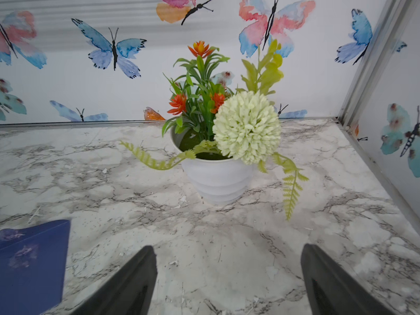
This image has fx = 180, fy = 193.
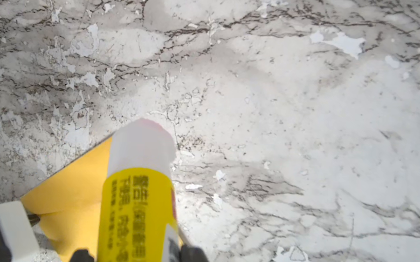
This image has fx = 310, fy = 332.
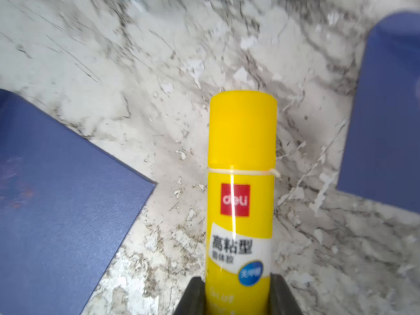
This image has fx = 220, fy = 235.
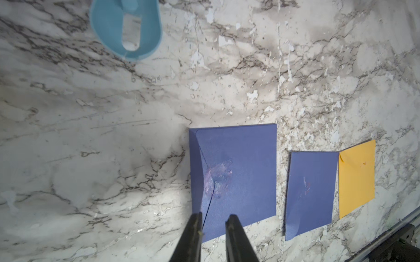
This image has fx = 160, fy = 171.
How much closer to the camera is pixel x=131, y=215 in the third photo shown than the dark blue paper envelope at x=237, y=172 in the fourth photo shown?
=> 0.024 m
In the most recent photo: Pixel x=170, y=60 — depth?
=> approx. 0.138 m
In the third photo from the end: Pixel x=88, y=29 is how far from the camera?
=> approx. 0.219 m
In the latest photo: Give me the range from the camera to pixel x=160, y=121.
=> approx. 0.137 m
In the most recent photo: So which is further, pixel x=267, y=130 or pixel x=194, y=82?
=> pixel x=267, y=130
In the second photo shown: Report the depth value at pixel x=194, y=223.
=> approx. 0.267 m
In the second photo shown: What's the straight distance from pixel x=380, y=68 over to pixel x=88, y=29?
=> approx. 0.203 m
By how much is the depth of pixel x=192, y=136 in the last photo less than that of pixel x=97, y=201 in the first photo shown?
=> 0.172 m
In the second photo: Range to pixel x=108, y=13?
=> approx. 0.217 m
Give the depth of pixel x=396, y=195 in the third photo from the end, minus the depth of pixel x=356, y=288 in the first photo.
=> 0.205 m
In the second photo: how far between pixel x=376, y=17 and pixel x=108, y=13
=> approx. 0.180 m
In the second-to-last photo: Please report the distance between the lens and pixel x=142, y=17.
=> approx. 0.161 m
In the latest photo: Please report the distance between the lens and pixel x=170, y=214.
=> approx. 0.145 m
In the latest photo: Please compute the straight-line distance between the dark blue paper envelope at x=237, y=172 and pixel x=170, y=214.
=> approx. 0.077 m
